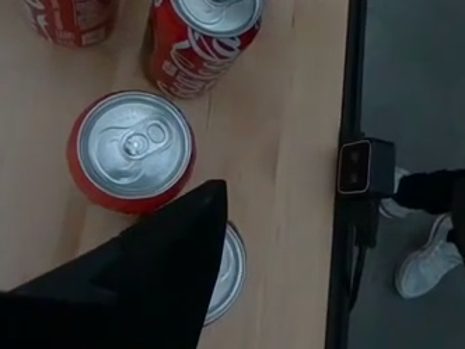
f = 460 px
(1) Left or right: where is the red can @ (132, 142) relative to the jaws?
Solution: left
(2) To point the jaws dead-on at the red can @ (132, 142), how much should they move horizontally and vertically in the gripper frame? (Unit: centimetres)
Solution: left by 9.5 cm, then down by 3.0 cm
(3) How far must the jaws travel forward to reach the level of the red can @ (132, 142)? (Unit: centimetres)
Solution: 11.2 cm
